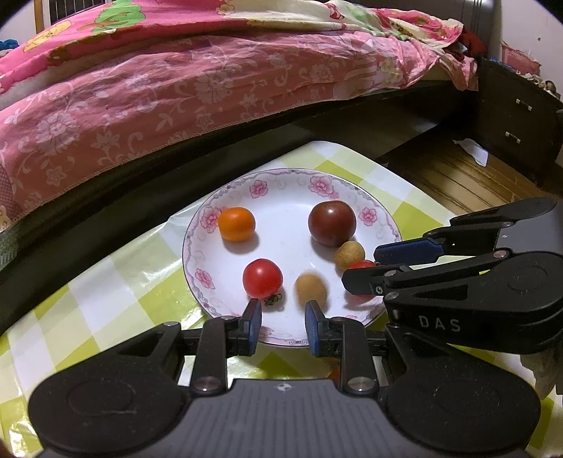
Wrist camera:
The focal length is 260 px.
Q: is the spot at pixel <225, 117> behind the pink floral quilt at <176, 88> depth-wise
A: Yes
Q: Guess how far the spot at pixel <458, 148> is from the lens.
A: 97.3 cm
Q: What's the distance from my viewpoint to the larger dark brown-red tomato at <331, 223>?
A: 21.0 cm
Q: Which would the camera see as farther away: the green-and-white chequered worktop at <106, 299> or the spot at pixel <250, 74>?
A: The spot at pixel <250, 74>
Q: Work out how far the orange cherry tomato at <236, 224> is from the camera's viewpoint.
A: 22.0 cm
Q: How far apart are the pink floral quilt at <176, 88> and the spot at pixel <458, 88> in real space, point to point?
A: 99.4 cm
